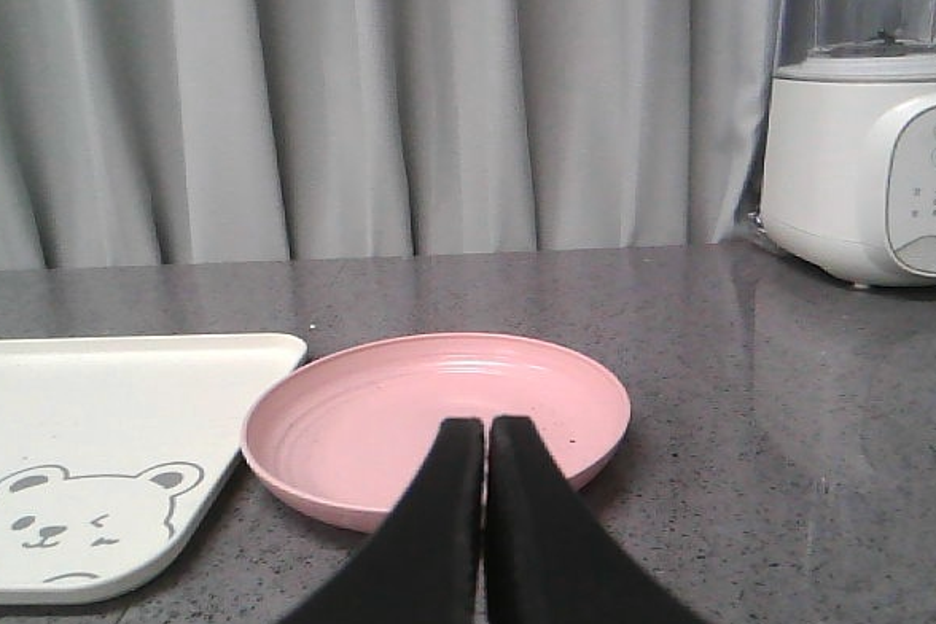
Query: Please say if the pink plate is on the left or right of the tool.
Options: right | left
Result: left
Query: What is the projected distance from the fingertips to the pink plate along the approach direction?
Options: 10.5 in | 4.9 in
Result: 10.5 in
